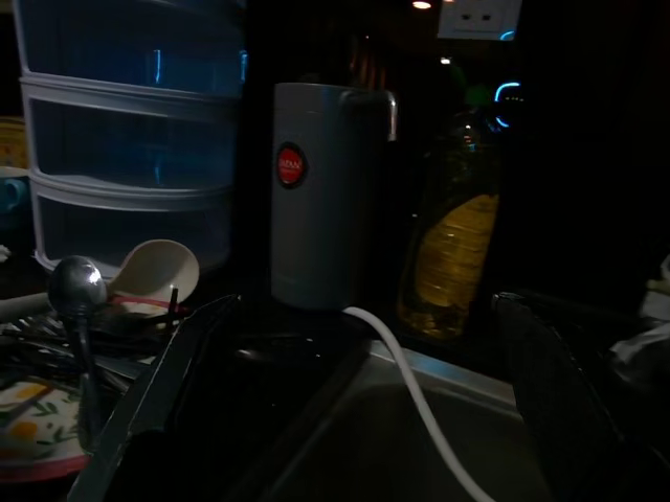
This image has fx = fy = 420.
> Hey, how wide's the grey canister at (333, 131)?
Roughly 111 mm.
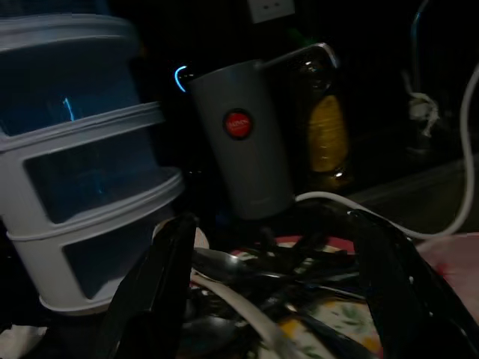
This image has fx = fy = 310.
> Hey, how wide's the grey container at (232, 97)?
Roughly 104 mm.
